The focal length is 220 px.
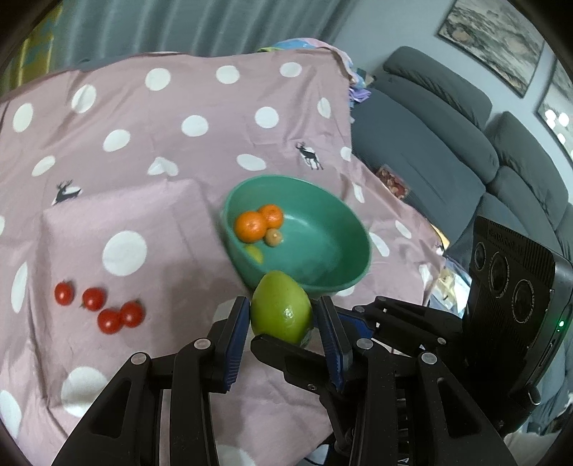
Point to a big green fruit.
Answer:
(281, 308)

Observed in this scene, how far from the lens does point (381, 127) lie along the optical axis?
681 mm

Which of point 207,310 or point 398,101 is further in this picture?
point 398,101

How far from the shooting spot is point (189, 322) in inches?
8.74

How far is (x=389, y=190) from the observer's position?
641mm

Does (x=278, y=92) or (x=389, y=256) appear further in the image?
(x=278, y=92)

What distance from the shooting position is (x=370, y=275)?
0.376 meters

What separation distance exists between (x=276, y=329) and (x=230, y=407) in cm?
13.9

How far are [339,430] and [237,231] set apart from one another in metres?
0.273

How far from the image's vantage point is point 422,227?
619 mm

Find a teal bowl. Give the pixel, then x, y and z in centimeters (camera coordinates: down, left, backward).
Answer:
(344,229), at (-2.5, -9.8, -35.2)

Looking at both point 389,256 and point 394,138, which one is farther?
point 394,138

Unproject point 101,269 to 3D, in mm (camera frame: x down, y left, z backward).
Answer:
(31, 238, -212)

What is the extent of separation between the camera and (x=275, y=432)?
0.557ft

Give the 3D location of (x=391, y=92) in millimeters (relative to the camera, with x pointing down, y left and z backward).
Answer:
(-679, -476, -723)

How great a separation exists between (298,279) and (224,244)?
0.391ft

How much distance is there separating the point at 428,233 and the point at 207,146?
2.270ft

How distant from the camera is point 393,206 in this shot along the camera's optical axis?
643 millimetres

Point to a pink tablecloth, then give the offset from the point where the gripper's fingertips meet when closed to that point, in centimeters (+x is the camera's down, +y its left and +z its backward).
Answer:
[150,151], offset (-23.4, 28.3, -24.4)

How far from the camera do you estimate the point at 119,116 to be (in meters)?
0.344
